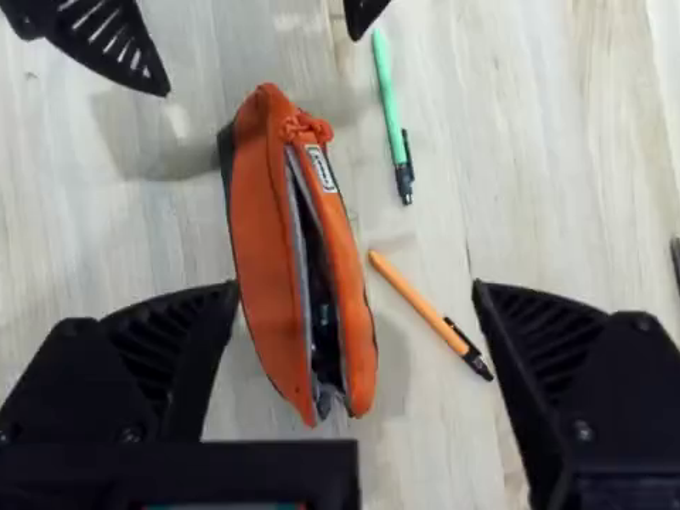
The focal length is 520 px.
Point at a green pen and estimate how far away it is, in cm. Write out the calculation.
Pixel: (397, 133)
Endpoints: (379, 31), (409, 202)
Size in the image = √((409 − 379)² + (202 − 31)²) = 174 px
True size ≈ 14.4 cm
Depth = focal length × true size ÷ size in the image = 520 × 14.4 ÷ 174 = 43.0 cm
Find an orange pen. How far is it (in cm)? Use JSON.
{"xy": [445, 326], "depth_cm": 41.8}
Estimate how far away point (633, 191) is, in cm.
48.3
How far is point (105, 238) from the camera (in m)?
0.368
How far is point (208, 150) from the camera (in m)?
0.390
